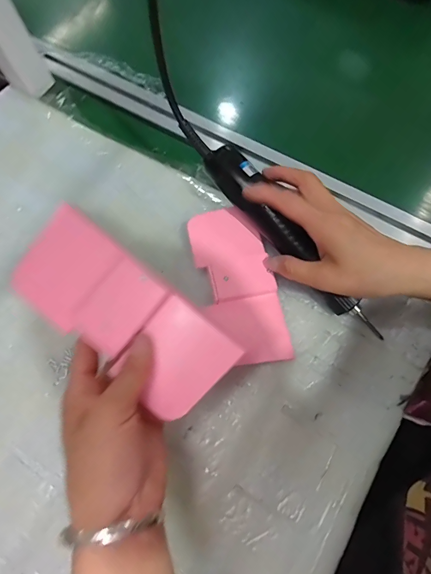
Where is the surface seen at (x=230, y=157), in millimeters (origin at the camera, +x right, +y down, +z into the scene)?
(15, -123, 334)

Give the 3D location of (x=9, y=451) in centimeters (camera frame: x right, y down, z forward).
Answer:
(-18.3, 14.8, 30.4)

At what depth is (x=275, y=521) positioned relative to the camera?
273mm

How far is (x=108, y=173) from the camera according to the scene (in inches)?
16.28

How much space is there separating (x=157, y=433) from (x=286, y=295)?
18.9cm

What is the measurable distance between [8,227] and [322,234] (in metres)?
0.342

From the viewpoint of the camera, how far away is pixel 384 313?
34.2cm

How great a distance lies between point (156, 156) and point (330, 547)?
1.426 ft

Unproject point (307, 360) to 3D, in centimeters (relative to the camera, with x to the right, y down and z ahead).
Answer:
(8.8, 7.1, 32.1)

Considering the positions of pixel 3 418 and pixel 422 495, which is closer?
pixel 422 495

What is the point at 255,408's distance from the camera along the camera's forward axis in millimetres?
309

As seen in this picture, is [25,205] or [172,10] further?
[172,10]

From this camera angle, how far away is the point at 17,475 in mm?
294

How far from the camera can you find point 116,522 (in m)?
0.179

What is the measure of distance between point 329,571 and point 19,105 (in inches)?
23.92

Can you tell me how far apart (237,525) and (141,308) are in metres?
0.200

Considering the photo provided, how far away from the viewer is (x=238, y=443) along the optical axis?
0.974ft

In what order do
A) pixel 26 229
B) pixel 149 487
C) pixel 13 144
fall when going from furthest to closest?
pixel 13 144 → pixel 26 229 → pixel 149 487

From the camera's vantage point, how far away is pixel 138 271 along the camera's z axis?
244 millimetres

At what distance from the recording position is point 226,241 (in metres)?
0.347

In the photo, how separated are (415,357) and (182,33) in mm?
734

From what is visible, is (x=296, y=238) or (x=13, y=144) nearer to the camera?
(x=296, y=238)

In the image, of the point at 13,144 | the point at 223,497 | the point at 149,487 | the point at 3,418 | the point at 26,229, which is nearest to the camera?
the point at 149,487
